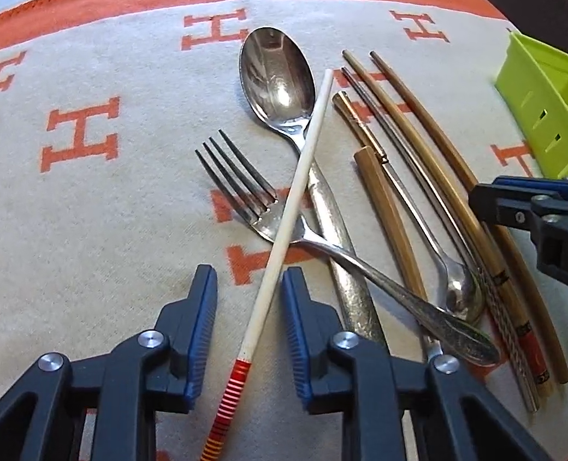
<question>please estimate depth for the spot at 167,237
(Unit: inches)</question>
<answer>The spot at 167,237 sits about 5.4 in away.</answer>
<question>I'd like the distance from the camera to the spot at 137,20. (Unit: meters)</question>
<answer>Close to 0.194 m.</answer>
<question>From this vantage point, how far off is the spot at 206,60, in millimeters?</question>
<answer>The depth is 181 mm.</answer>
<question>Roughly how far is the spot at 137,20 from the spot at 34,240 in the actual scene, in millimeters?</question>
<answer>Roughly 177 mm.</answer>
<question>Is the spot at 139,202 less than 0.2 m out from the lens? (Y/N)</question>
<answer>Y</answer>
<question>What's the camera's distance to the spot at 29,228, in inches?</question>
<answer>The spot at 29,228 sits about 5.0 in away.</answer>
